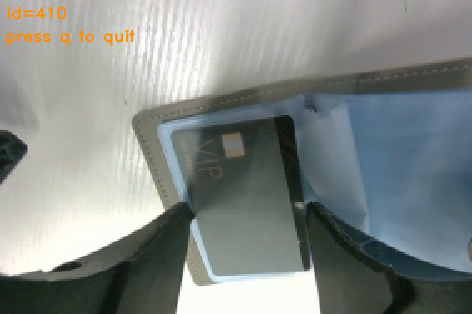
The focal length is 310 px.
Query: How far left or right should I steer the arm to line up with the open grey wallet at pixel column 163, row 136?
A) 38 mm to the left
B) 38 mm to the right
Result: A
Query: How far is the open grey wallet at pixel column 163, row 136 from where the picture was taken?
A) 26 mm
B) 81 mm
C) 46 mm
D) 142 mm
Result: D
